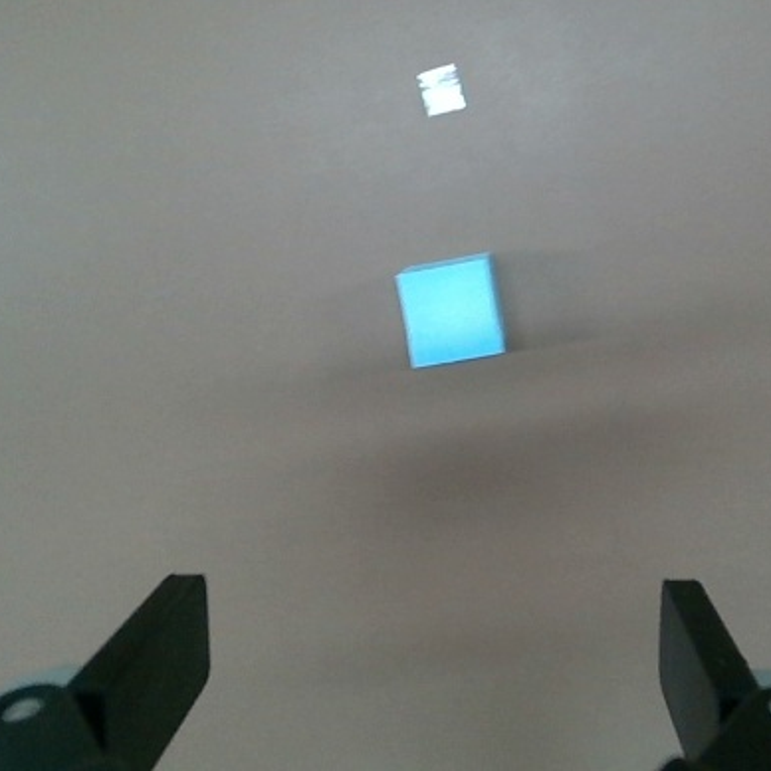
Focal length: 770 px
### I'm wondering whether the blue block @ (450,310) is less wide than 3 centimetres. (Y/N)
N.

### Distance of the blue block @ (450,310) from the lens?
0.50 metres.

